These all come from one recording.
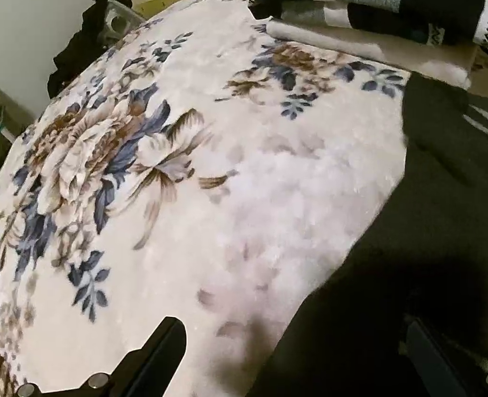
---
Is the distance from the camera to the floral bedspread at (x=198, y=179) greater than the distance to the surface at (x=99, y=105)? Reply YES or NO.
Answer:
NO
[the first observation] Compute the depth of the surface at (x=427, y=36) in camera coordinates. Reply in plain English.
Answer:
Roughly 21.1cm.
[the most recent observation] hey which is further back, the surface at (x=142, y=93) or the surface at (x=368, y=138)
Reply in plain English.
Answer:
I think the surface at (x=142, y=93).
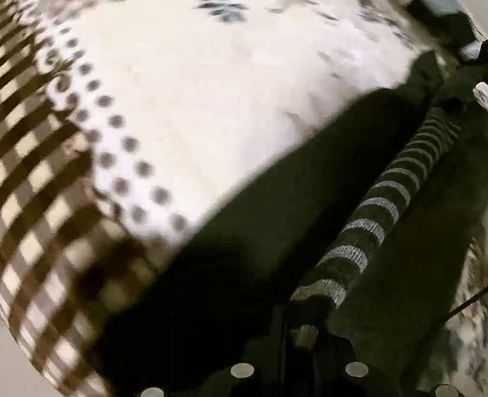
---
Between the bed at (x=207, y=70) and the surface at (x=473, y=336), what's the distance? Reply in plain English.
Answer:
Best guess: 41.9cm.
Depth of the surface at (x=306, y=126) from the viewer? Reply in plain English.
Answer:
Estimated at 22.6cm.
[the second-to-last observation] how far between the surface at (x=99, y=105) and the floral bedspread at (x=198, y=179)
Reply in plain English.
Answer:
I get 28.1cm.
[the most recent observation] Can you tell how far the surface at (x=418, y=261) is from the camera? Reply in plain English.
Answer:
The surface at (x=418, y=261) sits about 22.8cm away.
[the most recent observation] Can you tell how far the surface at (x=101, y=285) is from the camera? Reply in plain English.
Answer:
The surface at (x=101, y=285) sits about 14.2cm away.
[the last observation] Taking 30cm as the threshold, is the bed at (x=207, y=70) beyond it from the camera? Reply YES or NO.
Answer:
NO
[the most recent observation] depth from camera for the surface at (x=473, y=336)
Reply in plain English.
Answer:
About 24.8cm from the camera.
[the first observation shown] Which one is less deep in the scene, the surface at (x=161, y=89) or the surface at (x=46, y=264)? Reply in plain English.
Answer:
The surface at (x=46, y=264) is in front.
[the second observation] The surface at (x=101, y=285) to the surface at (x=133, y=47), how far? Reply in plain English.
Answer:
It's about 16.8cm.
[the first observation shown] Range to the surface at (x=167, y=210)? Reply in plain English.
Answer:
About 24.1cm from the camera.
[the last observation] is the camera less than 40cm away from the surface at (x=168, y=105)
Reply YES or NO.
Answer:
YES
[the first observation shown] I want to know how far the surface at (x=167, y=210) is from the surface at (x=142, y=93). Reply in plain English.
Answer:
I'd say 21.5cm.
